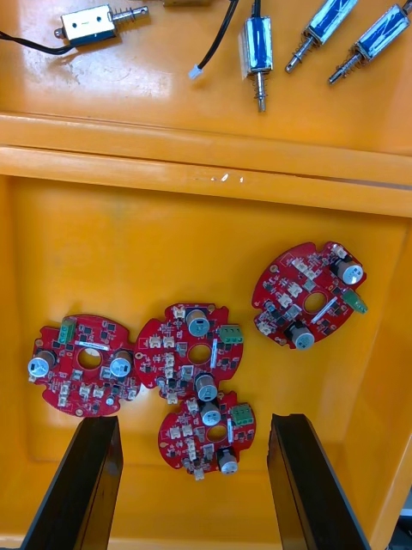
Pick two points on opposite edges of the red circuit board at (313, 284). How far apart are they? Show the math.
True size ≈ 9.1 cm
Opposite edges: (271, 338), (343, 248)
Size in pixels = sqrt((343 - 271)^2 + (338 - 248)^2) = 115 px
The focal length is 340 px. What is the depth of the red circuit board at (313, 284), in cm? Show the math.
Distance = focal length * true size / size in pixels = 340 * 9.1 / 115 = 26.9 cm
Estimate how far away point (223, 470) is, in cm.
30.3
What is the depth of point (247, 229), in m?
0.255
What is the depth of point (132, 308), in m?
0.273
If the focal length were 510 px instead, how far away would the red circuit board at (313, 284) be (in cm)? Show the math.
Distance = focal length * true size / size in pixels = 510 * 9.1 / 115 = 40.4 cm
